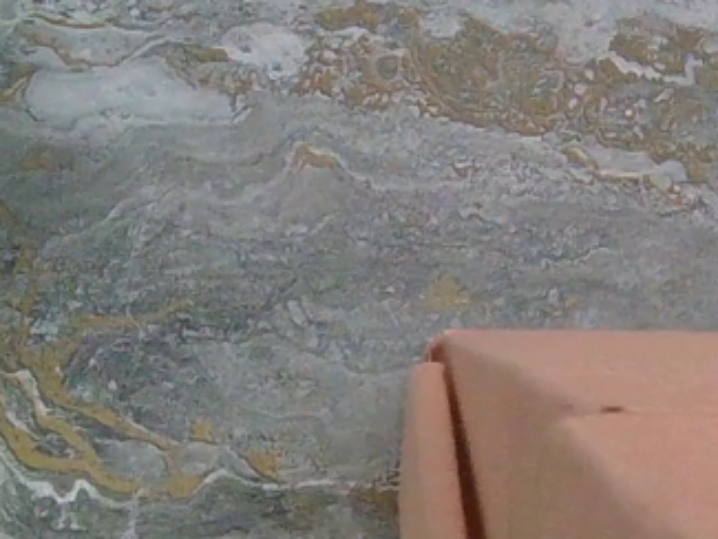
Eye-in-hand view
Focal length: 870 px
The z-distance from the camera to the spot at (x=138, y=65) is 19 centimeters.
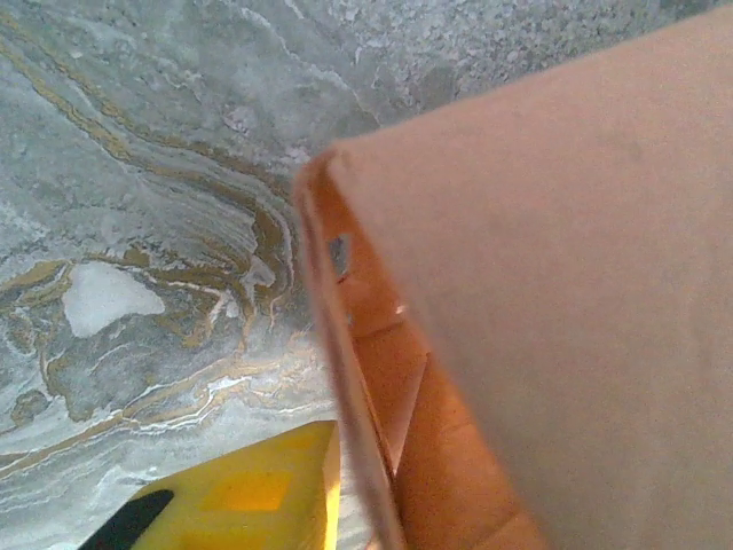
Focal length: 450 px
The z-distance from the camera to the spot at (x=292, y=417) is 13 centimeters.
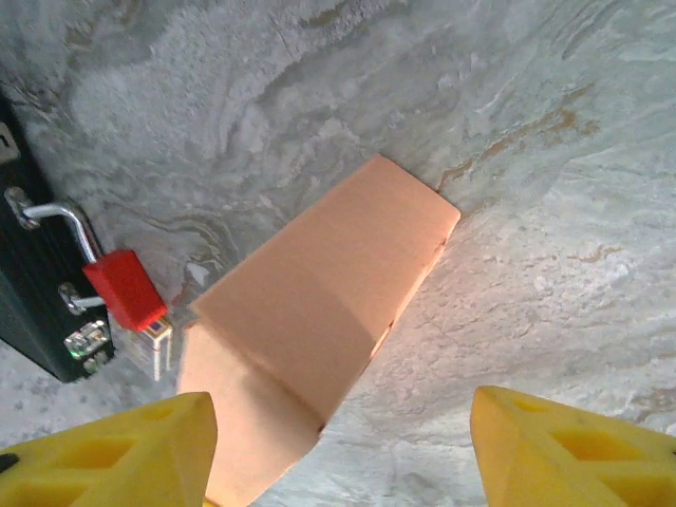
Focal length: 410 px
The z-distance from the camera to the spot at (x=331, y=388) is 10 centimeters.
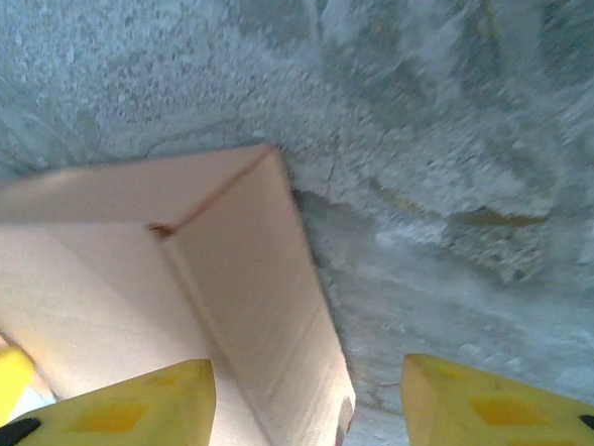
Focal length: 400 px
The z-distance from the camera to the spot at (x=333, y=37) is 8 centimeters.
